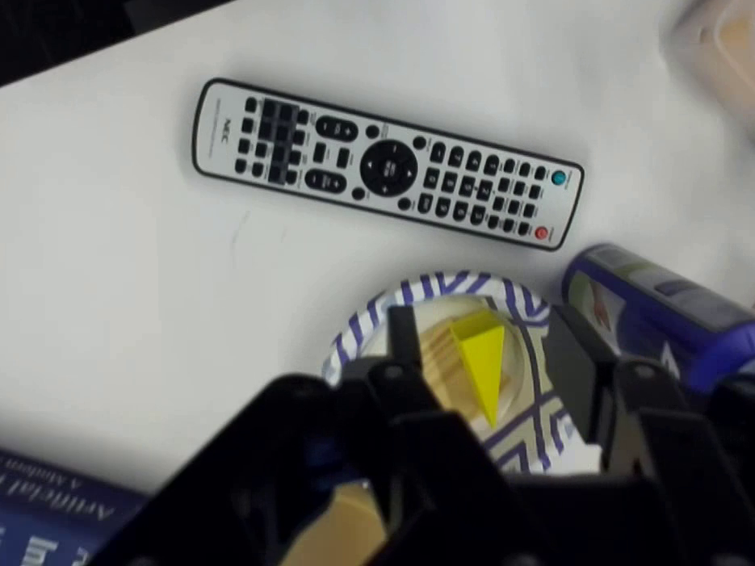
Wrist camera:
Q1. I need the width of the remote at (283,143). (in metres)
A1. It measures about 0.050 metres.

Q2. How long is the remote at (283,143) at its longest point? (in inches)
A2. It comes to about 8.4 inches.

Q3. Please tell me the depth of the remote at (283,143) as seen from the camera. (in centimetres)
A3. The remote at (283,143) sits about 31.0 centimetres away.

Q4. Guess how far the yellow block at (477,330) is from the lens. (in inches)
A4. About 13.4 inches from the camera.

